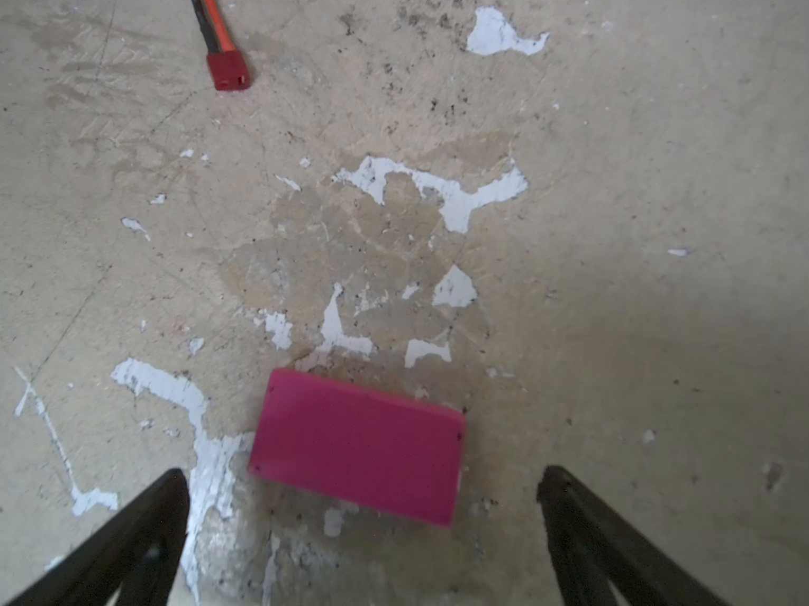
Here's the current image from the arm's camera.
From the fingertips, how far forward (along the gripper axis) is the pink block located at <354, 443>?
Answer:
1.3 cm
